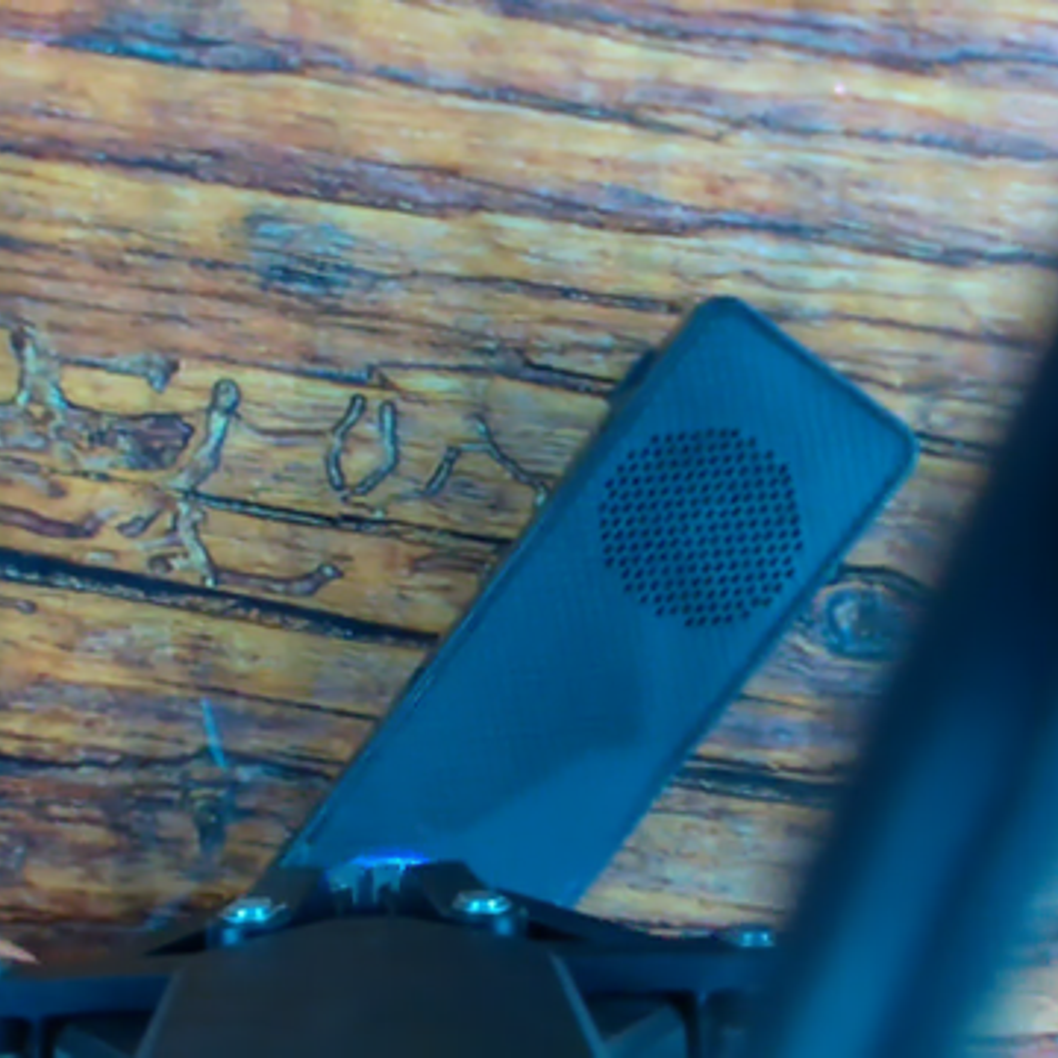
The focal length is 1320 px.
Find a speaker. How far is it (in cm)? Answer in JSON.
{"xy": [739, 468], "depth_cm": 28.8}
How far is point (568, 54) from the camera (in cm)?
33.0
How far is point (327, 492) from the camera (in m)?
0.34
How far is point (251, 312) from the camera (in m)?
0.33
